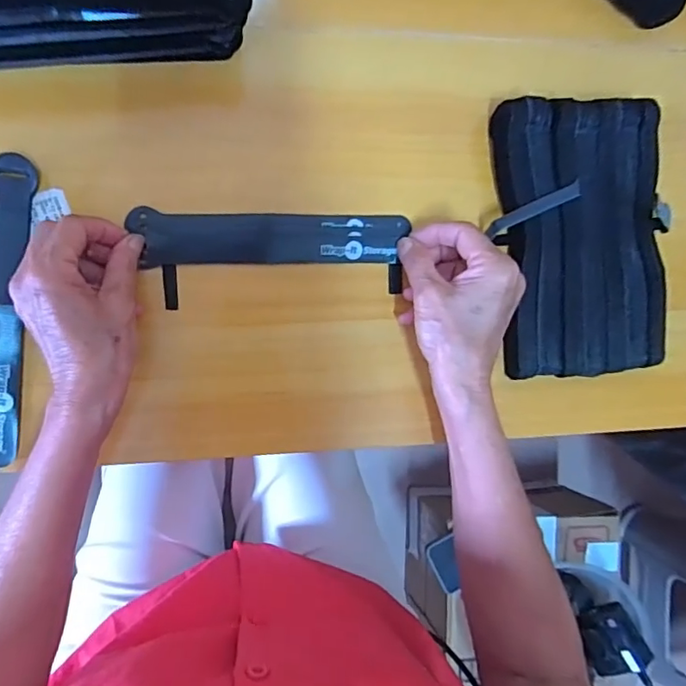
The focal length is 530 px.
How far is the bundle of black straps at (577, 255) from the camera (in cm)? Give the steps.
Opposite edges: (581, 101), (576, 377)
True span ≈ 20.7 cm
Span in the image = √((581 − 576)² + (377 − 101)²) = 276 px
Distance = focal length × true span ÷ span in the image = 530 × 20.7 ÷ 276 = 39.8 cm
